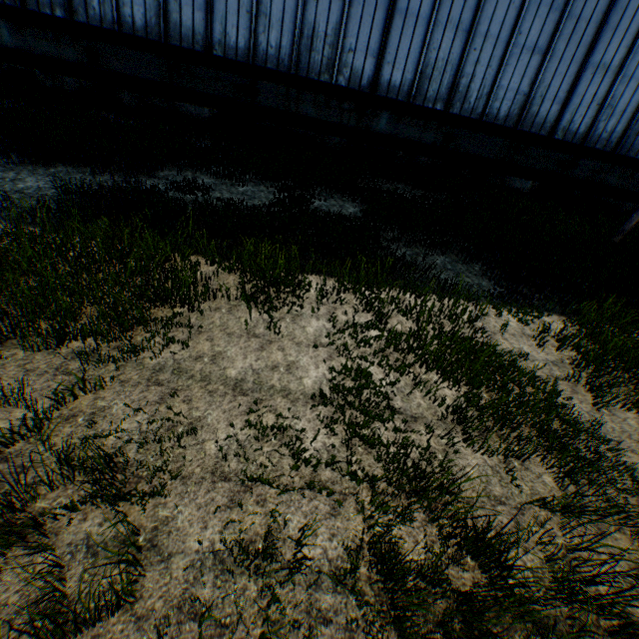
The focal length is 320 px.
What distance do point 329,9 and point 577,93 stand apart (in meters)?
9.47

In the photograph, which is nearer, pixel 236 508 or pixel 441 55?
pixel 236 508

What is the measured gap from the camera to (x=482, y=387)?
480cm

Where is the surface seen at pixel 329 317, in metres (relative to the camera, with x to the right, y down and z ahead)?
(0.17, -0.04, 5.33)

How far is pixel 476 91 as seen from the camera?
11.7 m

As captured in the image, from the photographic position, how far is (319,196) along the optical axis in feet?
30.0

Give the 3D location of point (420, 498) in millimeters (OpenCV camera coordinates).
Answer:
(1014, 1792, 3195)

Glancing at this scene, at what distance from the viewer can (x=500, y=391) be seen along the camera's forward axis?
4.62 m

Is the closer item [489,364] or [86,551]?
[86,551]

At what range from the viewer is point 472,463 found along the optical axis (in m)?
3.83

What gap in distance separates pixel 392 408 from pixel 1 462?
157 inches

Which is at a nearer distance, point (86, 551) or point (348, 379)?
point (86, 551)

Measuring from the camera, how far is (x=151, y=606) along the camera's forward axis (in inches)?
95.2

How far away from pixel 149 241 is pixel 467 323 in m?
5.72

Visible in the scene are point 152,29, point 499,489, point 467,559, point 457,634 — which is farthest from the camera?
point 152,29

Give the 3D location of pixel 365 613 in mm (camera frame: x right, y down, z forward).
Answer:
(371, 2348, 2551)

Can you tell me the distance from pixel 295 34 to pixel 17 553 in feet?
46.3

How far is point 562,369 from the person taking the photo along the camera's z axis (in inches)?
216

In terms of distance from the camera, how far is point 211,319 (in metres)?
4.75

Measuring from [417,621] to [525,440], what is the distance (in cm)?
275

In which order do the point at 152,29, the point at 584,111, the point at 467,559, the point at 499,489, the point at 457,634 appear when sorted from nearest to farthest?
the point at 457,634, the point at 467,559, the point at 499,489, the point at 152,29, the point at 584,111

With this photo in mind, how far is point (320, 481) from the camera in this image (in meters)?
3.34

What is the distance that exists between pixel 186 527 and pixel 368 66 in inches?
547
